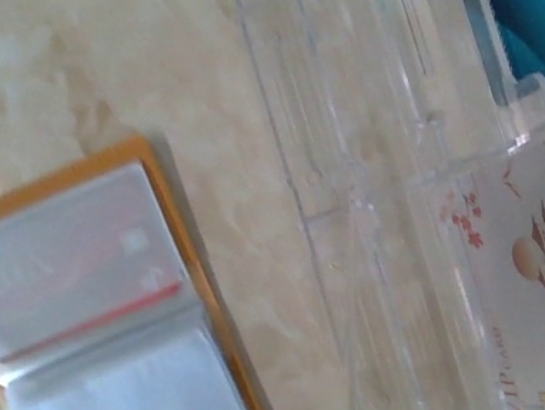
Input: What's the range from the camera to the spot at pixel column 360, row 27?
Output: 9.5 in.
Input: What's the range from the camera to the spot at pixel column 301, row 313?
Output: 9.3 in.
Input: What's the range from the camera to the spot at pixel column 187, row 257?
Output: 9.5 in.
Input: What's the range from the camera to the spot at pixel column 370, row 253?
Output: 9.2 in.
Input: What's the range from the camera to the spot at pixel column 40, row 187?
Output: 10.0 in.
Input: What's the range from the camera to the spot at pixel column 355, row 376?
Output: 9.1 in.
